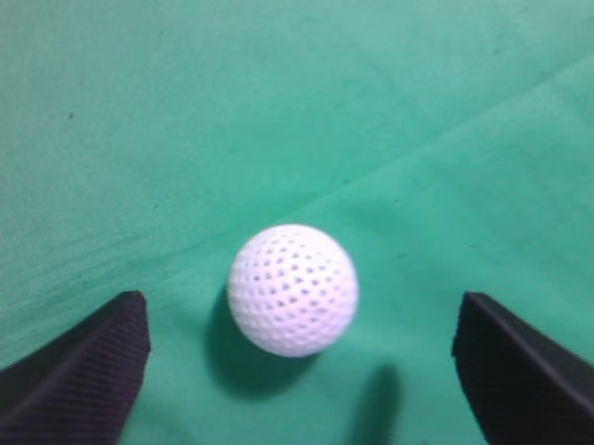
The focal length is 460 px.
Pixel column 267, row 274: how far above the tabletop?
3.9 centimeters.

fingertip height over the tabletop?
4.7 centimeters.

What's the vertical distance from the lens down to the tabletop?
16.8 centimeters.

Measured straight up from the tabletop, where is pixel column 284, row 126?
0.0 centimeters.

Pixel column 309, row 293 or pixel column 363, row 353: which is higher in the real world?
Pixel column 309, row 293.

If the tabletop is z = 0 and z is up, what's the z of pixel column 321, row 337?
3.6 centimeters.

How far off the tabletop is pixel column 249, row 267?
3.5 centimeters.

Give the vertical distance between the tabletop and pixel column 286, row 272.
4.0 centimeters.

